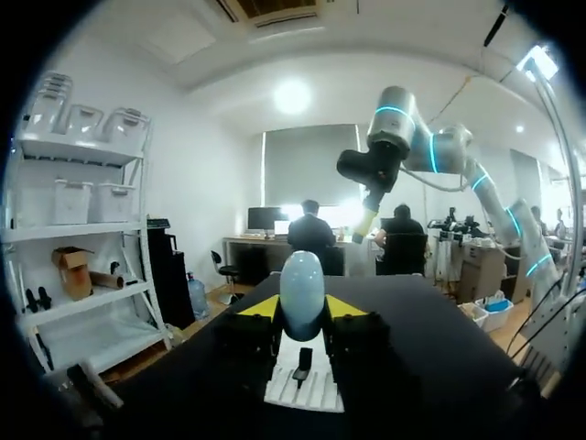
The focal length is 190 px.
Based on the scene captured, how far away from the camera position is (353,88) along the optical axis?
1.790 metres

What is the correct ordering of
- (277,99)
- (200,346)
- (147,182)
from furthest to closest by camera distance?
(277,99)
(147,182)
(200,346)

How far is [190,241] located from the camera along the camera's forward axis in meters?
1.940

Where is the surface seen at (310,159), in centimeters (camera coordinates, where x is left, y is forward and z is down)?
(-14.4, 288.3, -101.5)

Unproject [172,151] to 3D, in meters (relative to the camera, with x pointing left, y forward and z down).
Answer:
(1.363, 1.599, -0.767)

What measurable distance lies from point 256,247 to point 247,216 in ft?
1.836

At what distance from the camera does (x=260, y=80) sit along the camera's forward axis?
1625 millimetres

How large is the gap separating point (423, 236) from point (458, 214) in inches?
66.97

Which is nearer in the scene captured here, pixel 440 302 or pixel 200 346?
pixel 200 346

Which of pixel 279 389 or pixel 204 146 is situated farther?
pixel 204 146

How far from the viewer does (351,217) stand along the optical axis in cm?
264.4

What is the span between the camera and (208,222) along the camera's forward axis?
2234 mm

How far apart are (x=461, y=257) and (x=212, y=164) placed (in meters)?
3.160

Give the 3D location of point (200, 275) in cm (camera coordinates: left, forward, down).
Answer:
(123.4, 207.9, 62.7)

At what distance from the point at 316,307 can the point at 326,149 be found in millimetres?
3005

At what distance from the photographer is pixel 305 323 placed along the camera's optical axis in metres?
0.094

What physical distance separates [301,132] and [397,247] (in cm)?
237.1

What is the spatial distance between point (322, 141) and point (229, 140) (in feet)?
4.731

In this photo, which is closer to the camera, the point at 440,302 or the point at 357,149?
the point at 440,302

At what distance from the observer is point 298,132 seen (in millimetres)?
2917

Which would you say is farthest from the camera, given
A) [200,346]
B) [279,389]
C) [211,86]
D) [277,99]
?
[277,99]

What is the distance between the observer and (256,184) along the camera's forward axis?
3.087m

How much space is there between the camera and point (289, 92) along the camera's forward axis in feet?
6.268
